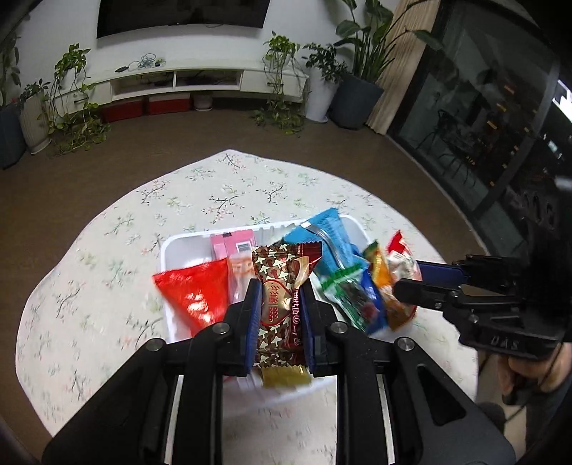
Compute the depth of the surface at column 397, row 220 in camera coordinates. Give it in cm.
The surface at column 397, row 220 sits about 40.4 cm away.
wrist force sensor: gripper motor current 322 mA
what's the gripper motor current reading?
The gripper motor current is 322 mA.
Looking at this photo, is the floral table at column 107, row 250 or the surface at column 321, row 69 farther from where the picture was taken?
I'd go with the surface at column 321, row 69.
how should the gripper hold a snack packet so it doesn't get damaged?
gently, without crushing it
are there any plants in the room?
yes, several potted ones
Out of the white plastic tray at column 171, row 250 and the white TV cabinet at column 200, row 82, which is closer in?
The closer one is the white plastic tray.
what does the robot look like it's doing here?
It seems to be picking up or placing snack packets at the white container.
Seen from the camera, which is farther off, the surface at column 372, row 276 or the surface at column 224, row 70?
The surface at column 224, row 70, it's more distant.
